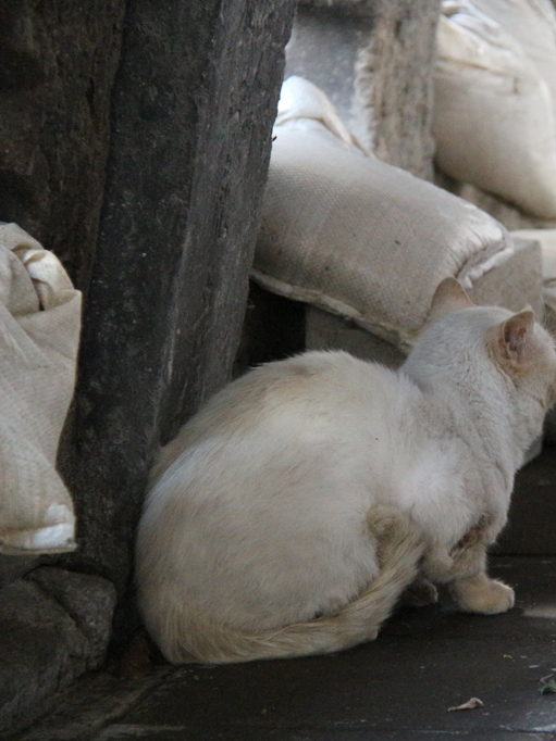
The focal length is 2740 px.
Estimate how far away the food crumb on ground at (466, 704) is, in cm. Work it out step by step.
Opposite edges: (448, 710), (483, 701)
Physical span ≈ 5.8 cm
Apparent span = sqrt((483 - 448)^2 + (710 - 701)^2) = 36 px
Distance = focal length * physical span / apparent span = 2740 * 5.8 / 36 = 441.4 cm
